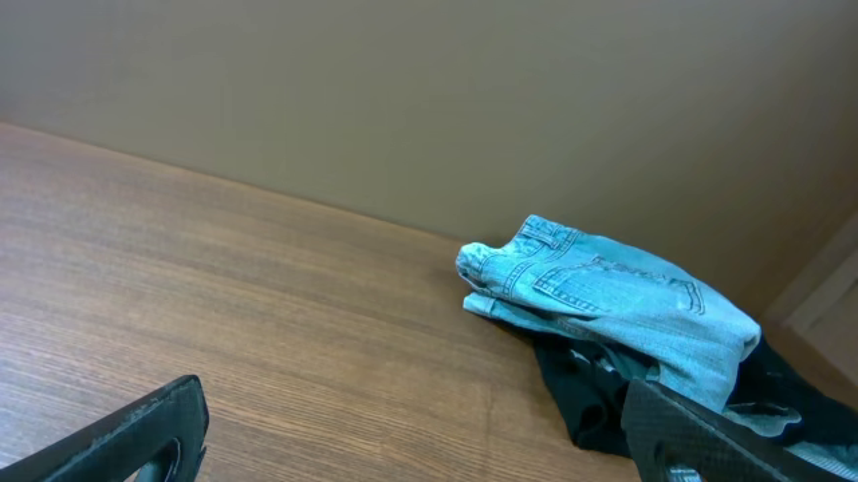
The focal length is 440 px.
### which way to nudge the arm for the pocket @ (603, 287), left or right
Right

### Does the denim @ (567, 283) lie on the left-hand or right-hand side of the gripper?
Right

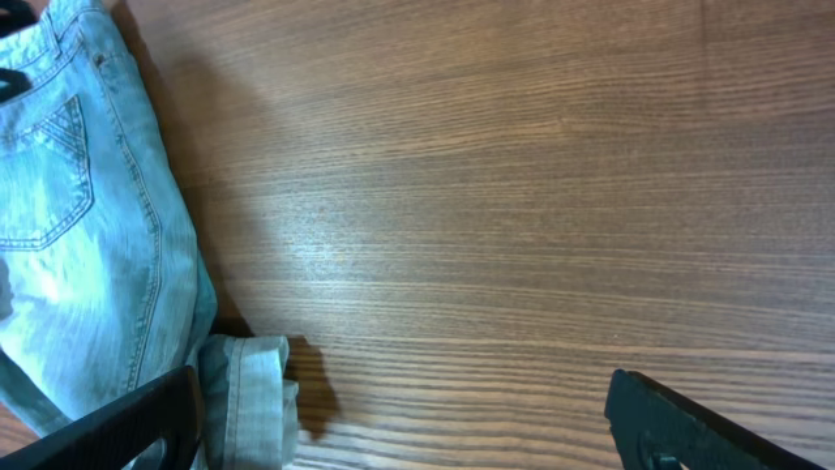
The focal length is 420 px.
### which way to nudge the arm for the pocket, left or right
Left

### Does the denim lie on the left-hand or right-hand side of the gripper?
Left

